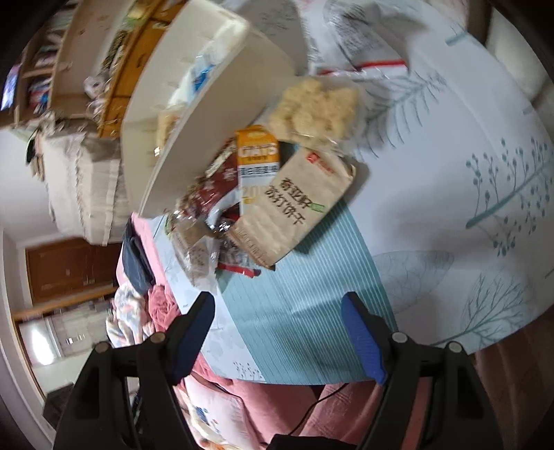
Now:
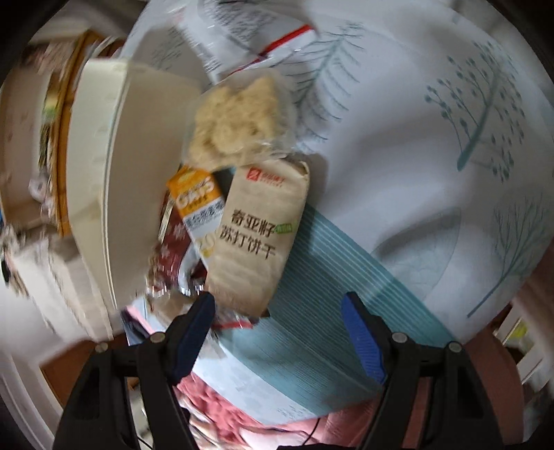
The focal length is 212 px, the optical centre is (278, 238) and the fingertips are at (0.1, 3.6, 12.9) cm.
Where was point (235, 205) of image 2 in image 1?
[288, 174]
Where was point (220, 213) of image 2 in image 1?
[272, 174]
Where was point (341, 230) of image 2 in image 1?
[358, 229]
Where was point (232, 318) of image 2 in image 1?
[238, 263]
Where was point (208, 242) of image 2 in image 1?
[252, 193]
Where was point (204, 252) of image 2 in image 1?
[244, 199]
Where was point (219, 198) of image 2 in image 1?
[276, 163]
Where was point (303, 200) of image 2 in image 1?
[341, 194]
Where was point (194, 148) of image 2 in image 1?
[275, 117]
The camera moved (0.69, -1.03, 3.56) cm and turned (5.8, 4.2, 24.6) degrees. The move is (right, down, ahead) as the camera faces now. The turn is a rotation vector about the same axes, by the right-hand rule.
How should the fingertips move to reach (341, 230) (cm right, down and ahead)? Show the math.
Same point in image 1: (358, 229)
Lens distortion: small
Without the rotation = (358, 229) rotated by (-5.8, -4.2, -24.6) degrees = (335, 221)
Parallax in y = 221 - 230 = -9 px, too small to triangulate
Estimated depth ≈ 14.3 cm
Right of the camera ≈ 4.4 cm
Down from the camera ≈ -0.6 cm
From the fingertips = (right, down, depth) - fingertips = (4.4, -0.6, 14.3) - (0.1, 3.6, 12.9) = (4.3, -4.2, 1.4) cm
Is that point where the fingertips would close? no
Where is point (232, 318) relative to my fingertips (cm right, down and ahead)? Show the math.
Same point in image 1: (238, 263)
Lens distortion: too large to triangulate
Estimated depth ≈ 21.6 cm
Right of the camera ≈ -5.0 cm
Down from the camera ≈ 8.7 cm
From the fingertips = (right, down, depth) - fingertips = (-5.0, 8.7, 21.6) - (0.1, 3.6, 12.9) = (-5.1, 5.1, 8.7) cm
Is that point where the fingertips would close? no
